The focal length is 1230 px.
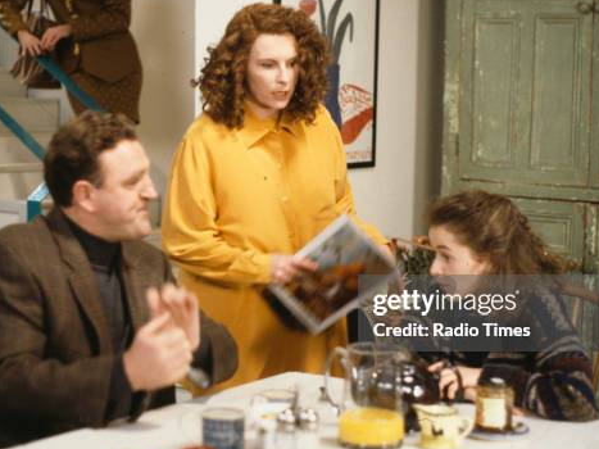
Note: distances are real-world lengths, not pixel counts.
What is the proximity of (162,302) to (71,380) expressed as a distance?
0.74 feet

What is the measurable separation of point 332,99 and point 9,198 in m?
1.64

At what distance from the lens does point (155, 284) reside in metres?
2.63

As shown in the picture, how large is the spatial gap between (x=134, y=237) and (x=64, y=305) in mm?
201

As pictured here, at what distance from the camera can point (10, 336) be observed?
7.49ft

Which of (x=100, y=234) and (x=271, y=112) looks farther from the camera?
(x=271, y=112)

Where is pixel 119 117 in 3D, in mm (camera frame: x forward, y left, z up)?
(2511, 366, 218)

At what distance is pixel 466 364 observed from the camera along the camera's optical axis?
2738 mm

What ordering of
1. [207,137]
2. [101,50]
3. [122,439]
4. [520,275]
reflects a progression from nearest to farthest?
[122,439] < [520,275] < [207,137] < [101,50]

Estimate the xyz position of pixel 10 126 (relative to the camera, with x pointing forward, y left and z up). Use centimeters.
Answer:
(522, 122, 42)

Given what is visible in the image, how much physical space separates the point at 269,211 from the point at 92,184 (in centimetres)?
85

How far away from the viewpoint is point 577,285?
2.85 meters

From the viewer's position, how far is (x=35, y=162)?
606 centimetres

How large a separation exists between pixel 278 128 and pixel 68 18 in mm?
2140

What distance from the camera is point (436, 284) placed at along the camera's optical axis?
114 inches

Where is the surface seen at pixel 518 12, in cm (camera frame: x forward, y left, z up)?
(492, -87, 85)

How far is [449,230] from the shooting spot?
2744mm

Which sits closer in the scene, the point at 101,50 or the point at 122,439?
the point at 122,439

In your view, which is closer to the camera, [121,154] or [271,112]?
[121,154]

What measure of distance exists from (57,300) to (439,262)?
0.86 m

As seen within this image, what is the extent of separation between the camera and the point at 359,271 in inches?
110

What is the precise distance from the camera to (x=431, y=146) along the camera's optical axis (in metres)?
5.78

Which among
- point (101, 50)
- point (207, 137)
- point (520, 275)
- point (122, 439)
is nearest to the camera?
point (122, 439)
